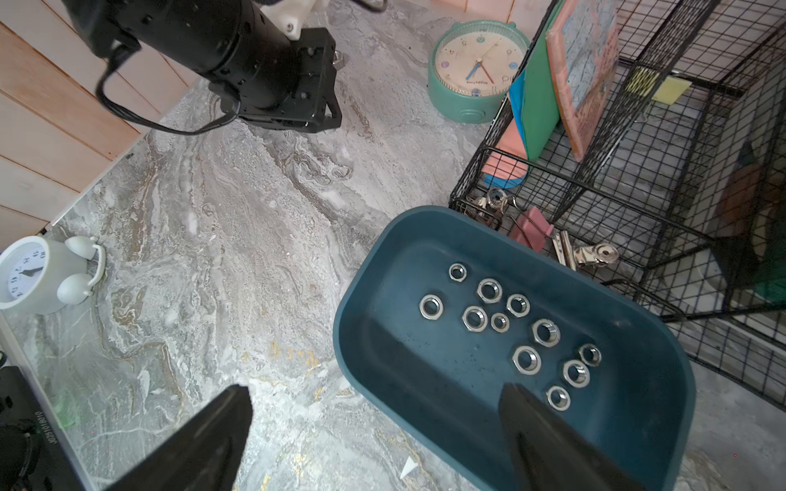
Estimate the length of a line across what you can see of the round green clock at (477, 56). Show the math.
Physical size ≈ 13.0 cm
Edge pixels: (447, 116), (495, 21)
Size in the image = √((495 − 447)² + (116 − 21)²) = 106 px
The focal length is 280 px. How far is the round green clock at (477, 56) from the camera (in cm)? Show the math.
Distance = focal length × physical size / size in the image = 280 × 13.0 / 106 = 34.3 cm
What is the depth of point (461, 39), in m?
0.36
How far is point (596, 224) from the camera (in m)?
0.29
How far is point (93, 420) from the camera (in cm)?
30.3
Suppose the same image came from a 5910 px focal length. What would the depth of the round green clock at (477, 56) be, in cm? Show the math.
Distance = focal length × physical size / size in the image = 5910 × 13.0 / 106 = 724.8 cm
